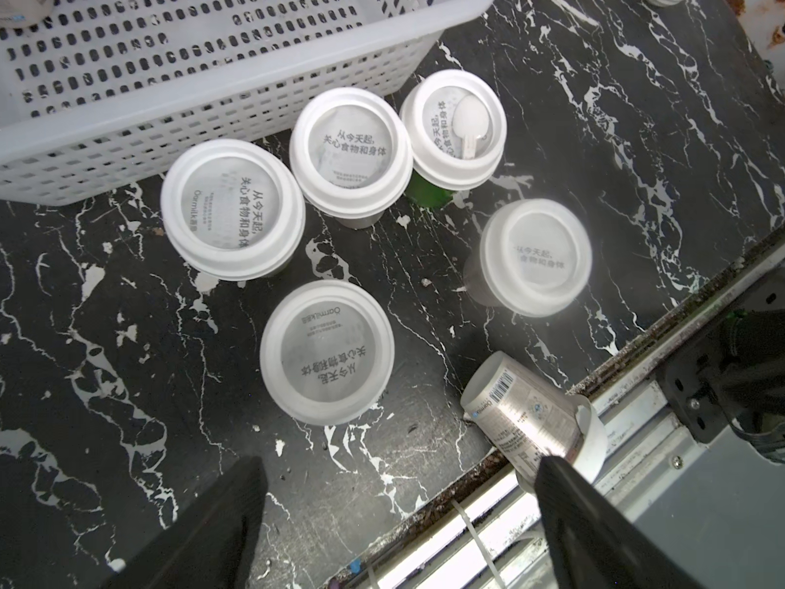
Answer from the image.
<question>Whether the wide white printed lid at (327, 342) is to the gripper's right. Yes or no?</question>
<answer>No.</answer>
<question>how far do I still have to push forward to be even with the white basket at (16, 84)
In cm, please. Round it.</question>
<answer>~20 cm.</answer>
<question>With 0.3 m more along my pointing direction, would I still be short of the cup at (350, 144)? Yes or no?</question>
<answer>No.</answer>
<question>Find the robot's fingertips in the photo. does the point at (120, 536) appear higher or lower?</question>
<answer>Lower.</answer>
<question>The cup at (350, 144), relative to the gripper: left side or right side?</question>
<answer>Left.</answer>
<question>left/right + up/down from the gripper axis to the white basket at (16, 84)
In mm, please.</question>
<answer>266 mm left, then 103 mm up.</answer>
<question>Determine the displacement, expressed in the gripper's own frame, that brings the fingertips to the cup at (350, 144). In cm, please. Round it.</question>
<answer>3 cm left, then 7 cm up, then 15 cm forward.</answer>
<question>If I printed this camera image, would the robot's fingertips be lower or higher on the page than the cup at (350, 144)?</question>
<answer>Lower.</answer>
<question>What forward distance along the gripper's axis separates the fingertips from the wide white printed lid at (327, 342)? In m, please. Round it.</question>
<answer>~0.08 m.</answer>
